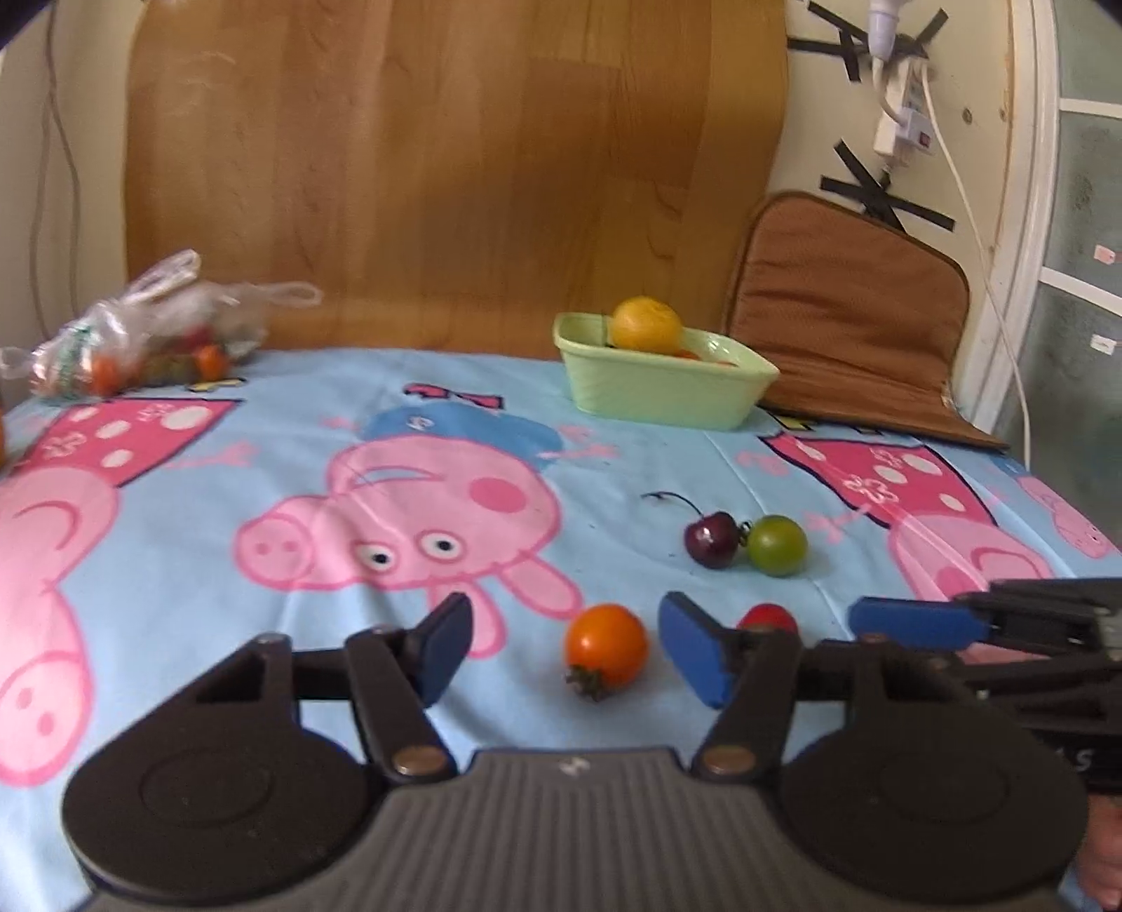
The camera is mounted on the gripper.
* **the orange tomato at pixel 605,641 grip opening:** 3 centimeters.
* **the mint-green dish at pixel 707,393 distance to camera:** 37 centimeters.
* **the big yellow citrus at pixel 644,324 depth:** 45 centimeters.
